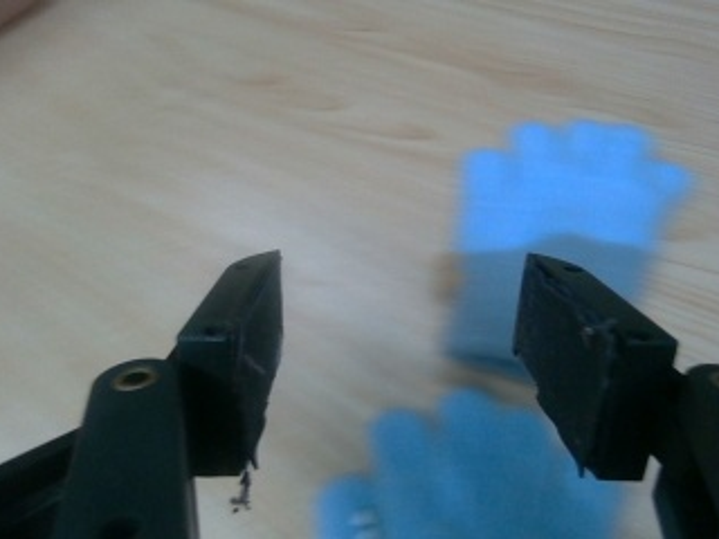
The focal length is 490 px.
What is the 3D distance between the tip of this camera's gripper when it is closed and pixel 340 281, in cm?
8.3

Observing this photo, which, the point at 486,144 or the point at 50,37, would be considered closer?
the point at 486,144

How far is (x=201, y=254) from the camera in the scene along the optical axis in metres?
0.207

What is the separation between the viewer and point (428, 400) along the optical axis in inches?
6.56

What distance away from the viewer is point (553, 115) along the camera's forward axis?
0.233m

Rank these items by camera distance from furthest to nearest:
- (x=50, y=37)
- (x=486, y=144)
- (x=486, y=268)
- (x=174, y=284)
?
(x=50, y=37), (x=486, y=144), (x=174, y=284), (x=486, y=268)

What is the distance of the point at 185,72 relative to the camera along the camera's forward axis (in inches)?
10.76

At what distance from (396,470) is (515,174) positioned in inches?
5.05

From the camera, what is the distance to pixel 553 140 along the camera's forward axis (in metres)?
0.215

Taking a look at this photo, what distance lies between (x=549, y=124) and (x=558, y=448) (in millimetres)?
147

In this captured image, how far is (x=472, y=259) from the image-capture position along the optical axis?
0.603 feet

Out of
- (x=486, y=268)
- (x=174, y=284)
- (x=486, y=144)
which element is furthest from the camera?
(x=486, y=144)

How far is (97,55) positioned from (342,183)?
188 mm

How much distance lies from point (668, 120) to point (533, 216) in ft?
0.315

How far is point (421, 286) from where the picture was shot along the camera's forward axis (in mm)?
190

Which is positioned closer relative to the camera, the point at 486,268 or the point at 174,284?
the point at 486,268

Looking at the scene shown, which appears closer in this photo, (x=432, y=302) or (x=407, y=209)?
(x=432, y=302)

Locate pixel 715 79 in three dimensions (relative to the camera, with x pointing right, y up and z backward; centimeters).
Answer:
(17.3, 9.2, -23.8)

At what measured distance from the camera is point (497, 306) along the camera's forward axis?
0.165 m

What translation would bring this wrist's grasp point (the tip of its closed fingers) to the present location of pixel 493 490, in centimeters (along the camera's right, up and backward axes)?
(3.2, -5.8, -3.0)

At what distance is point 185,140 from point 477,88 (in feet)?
0.491

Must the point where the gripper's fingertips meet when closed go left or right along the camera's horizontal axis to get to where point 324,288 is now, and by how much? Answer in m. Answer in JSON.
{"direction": "left", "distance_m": 0.021}

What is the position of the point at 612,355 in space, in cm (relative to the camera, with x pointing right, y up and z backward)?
(3.5, -1.2, -6.9)

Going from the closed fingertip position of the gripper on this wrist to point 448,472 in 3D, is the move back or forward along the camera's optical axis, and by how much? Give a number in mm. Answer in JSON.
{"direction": "forward", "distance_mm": 34}

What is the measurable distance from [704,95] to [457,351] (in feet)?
0.604

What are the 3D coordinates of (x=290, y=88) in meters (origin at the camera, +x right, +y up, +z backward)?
(-0.036, 0.096, -0.258)

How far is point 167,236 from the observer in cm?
21.3
